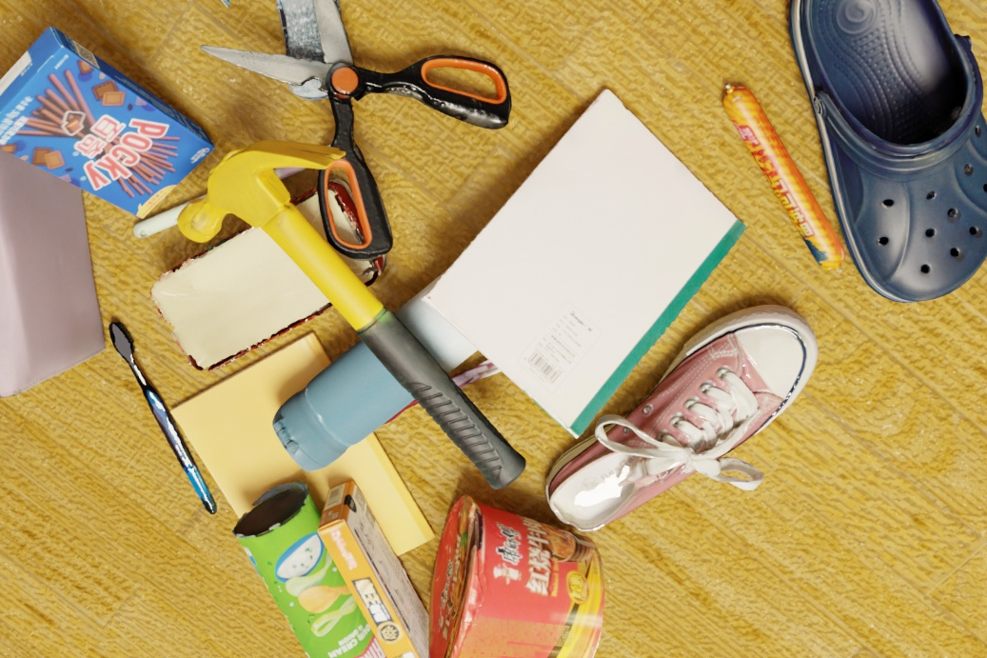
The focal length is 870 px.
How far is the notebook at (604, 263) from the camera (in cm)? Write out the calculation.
Edges: (679, 160), (499, 369)
Actual span parallel to the image plane ≈ 19.9 cm
Apparent span = √((679 - 499)² + (369 - 160)²) = 276 px
Depth = focal length · actual span / apparent span = 870 · 19.9 / 276 = 62.7 cm
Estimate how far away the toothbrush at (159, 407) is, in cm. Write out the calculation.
Edges: (112, 321), (210, 513)
Actual span parallel to the image plane ≈ 18.4 cm
Apparent span = √((210 - 112)² + (513 - 321)²) = 216 px
Depth = focal length · actual span / apparent span = 870 · 18.4 / 216 = 74.1 cm
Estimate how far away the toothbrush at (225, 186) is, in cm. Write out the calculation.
Edges: (133, 233), (341, 154)
Actual span parallel to the image plane ≈ 17.5 cm
Apparent span = √((341 - 133)² + (233 - 154)²) = 222 px
Depth = focal length · actual span / apparent span = 870 · 17.5 / 222 = 68.6 cm
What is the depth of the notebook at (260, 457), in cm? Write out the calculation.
Edges: (277, 350), (399, 555)
Actual span parallel to the image plane ≈ 20.2 cm
Apparent span = √((399 - 277)² + (555 - 350)²) = 239 px
Depth = focal length · actual span / apparent span = 870 · 20.2 / 239 = 73.5 cm
